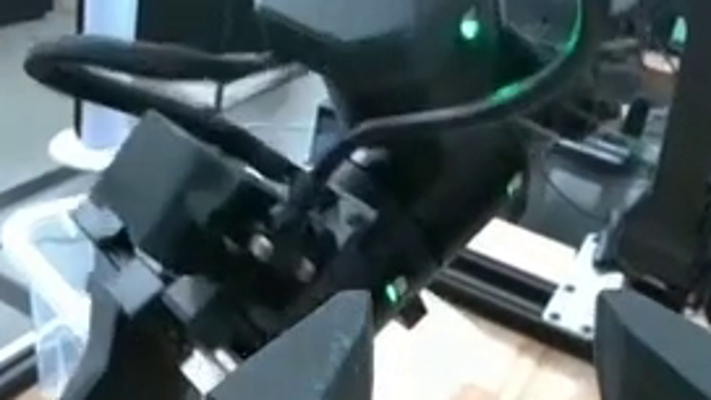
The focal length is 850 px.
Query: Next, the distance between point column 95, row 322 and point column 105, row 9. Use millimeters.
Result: 2364
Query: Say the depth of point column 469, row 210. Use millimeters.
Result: 290
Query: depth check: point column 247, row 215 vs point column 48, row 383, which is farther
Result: point column 48, row 383
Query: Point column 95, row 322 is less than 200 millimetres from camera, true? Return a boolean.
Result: false
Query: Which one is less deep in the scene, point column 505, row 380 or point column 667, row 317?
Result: point column 667, row 317
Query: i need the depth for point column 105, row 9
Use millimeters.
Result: 2496
